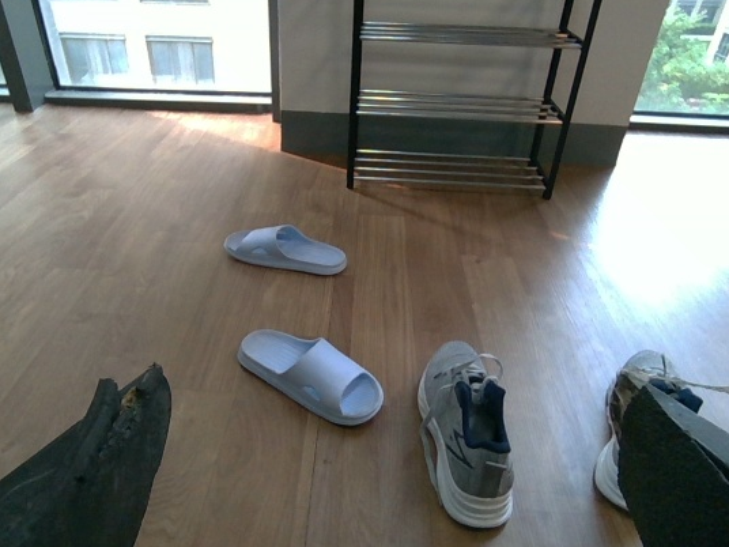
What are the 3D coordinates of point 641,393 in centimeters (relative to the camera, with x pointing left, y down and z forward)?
(-4.7, 2.1, 9.5)

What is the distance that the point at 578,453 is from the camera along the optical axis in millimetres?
717

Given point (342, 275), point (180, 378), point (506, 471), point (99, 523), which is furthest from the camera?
point (342, 275)

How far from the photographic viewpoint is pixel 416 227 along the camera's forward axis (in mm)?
1180

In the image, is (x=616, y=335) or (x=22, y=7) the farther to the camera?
(x=22, y=7)

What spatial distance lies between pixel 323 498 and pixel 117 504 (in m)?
0.610

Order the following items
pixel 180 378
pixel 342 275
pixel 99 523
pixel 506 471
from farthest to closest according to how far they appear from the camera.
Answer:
pixel 342 275 > pixel 180 378 > pixel 506 471 > pixel 99 523

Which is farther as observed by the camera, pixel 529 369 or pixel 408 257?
pixel 408 257

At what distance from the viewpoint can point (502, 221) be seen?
1.225 metres

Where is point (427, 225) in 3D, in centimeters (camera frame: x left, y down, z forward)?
(-13.7, -10.5, 119.4)

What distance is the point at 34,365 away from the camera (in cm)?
78.4

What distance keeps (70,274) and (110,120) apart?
96.6 centimetres

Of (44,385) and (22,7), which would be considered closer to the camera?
(44,385)

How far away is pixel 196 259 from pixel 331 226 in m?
0.296

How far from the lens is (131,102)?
1844mm

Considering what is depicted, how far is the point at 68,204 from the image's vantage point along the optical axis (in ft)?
4.034

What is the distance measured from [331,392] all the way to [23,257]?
0.727 meters

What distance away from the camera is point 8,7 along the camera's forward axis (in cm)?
164.8

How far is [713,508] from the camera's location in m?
0.079

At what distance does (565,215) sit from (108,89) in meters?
1.635

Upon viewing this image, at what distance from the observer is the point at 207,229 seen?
1.146 meters

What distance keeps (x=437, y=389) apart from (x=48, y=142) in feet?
4.816

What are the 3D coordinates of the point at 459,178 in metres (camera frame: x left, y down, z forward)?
(-0.242, -0.243, 1.409)
